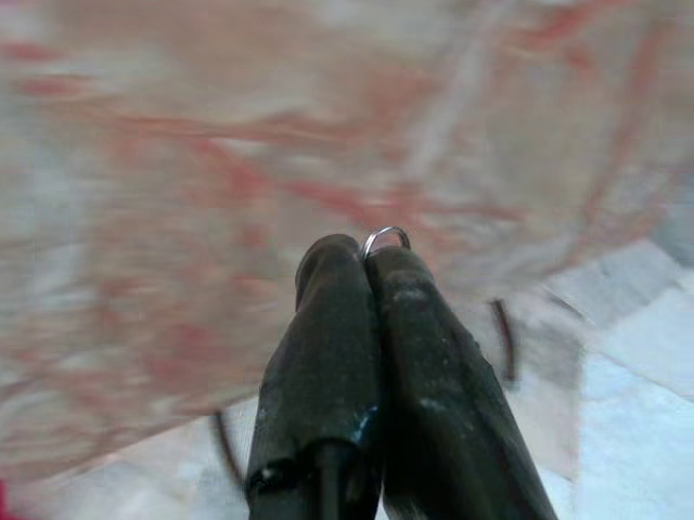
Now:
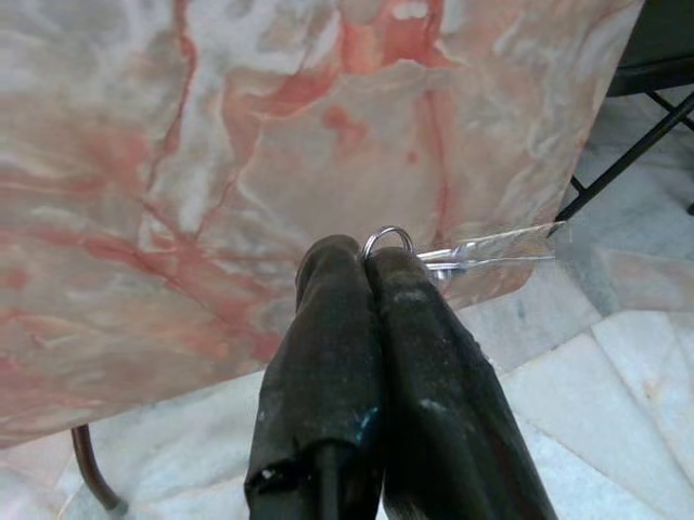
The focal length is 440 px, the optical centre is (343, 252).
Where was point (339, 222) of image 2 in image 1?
[539, 172]
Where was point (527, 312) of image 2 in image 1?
[608, 273]
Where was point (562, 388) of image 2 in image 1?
[655, 341]
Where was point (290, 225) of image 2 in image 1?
[501, 176]
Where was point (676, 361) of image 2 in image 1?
out of view
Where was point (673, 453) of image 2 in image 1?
out of view
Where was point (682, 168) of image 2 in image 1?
out of view
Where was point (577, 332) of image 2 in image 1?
[659, 288]
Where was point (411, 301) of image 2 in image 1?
on the gripper
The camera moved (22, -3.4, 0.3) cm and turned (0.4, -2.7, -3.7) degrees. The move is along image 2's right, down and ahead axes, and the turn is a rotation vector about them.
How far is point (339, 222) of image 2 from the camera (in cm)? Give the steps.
In image 1: (539, 172)
Lens distortion: small
With the camera's turn undone = (539, 172) rotated by (-0.4, 2.7, 3.7) degrees = (569, 187)
Shift in x = 569 - 339 = 230 px
Pixels from centre = 569 - 343 = 226 px
Depth = (focal length * move right - pixels from centre * move ahead) / shift = (440 * 22 - 226 * 0.3) / 230 = (9680 - 67.8) / 230 = 9612.2 / 230 = 41.8 cm
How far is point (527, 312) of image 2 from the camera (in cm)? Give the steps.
In image 1: (608, 273)
Lens distortion: small
With the camera's turn undone = (608, 273) rotated by (-0.4, 2.7, 3.7) degrees = (635, 295)
Shift in x = 635 - 527 = 108 px
Pixels from centre = 635 - 343 = 292 px
Depth = (focal length * move right - pixels from centre * move ahead) / shift = (440 * 22 - 292 * 0.3) / 108 = (9680 - 87.6) / 108 = 9592.4 / 108 = 88.8 cm
